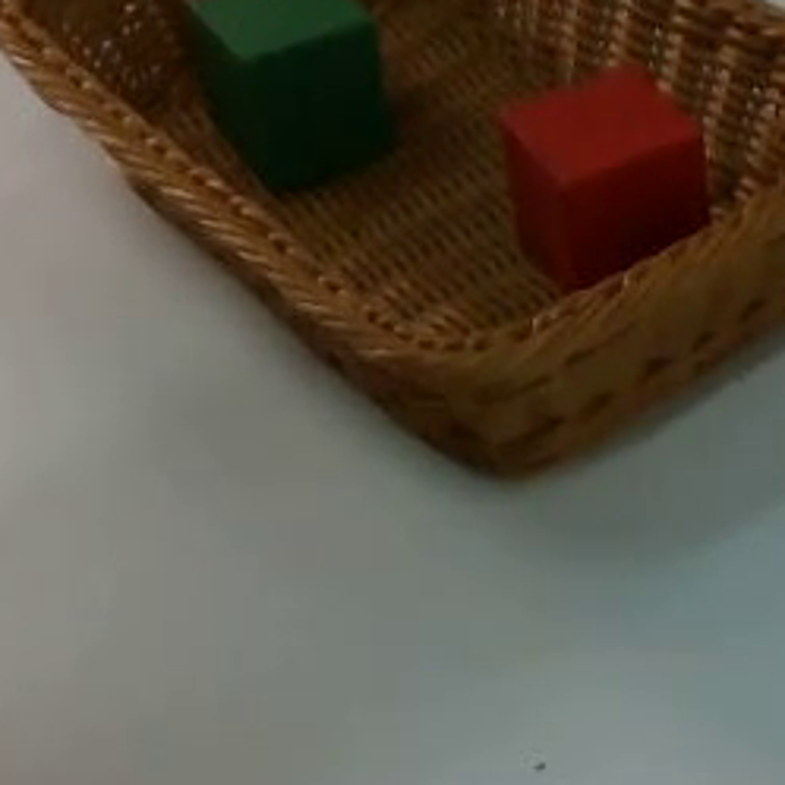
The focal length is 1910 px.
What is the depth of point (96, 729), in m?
0.520
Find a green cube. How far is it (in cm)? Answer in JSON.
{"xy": [288, 61], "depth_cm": 63.4}
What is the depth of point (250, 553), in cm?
56.3
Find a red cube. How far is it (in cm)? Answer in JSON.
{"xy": [603, 156], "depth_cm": 57.7}
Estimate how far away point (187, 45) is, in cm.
70.2
